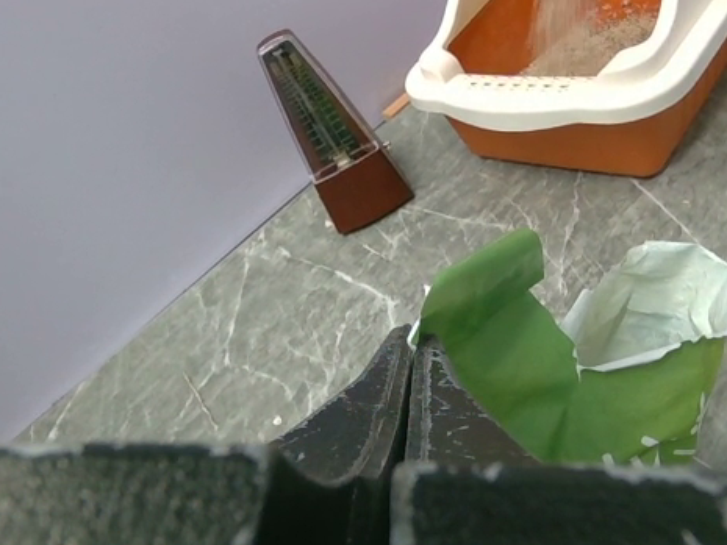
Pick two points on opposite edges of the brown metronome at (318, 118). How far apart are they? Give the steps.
True size ≈ 20.9 cm
Edge pixels: (269, 36), (379, 218)
Apparent size = √((379 - 269)² + (218 - 36)²) = 213 px
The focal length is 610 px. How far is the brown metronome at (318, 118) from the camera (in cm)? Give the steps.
Depth = focal length × true size / apparent size = 610 × 20.9 / 213 = 59.9 cm
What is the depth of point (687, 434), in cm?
22.2
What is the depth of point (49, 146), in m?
0.609
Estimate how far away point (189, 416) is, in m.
0.584
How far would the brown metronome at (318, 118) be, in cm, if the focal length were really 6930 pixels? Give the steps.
Depth = focal length × true size / apparent size = 6930 × 20.9 / 213 = 680.0 cm
